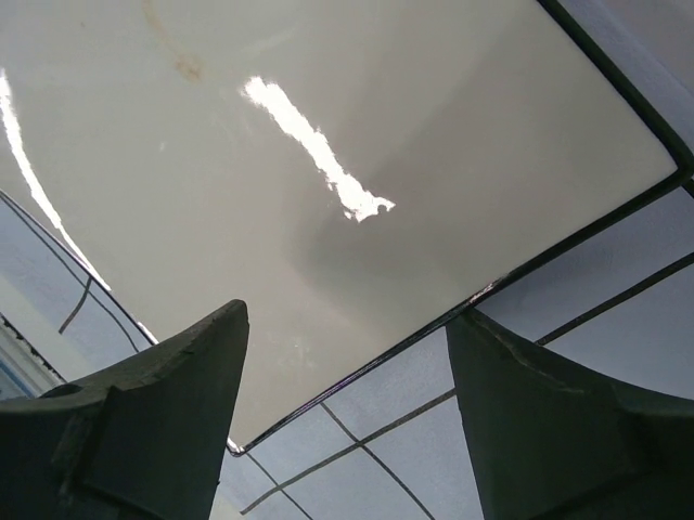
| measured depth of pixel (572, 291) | 132 millimetres |
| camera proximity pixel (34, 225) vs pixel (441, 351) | pixel (441, 351) |
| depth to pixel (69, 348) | 296 millimetres |
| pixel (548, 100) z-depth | 114 millimetres |
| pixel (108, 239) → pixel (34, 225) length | 69 millimetres |
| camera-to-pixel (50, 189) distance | 228 millimetres |
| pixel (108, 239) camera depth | 223 millimetres |
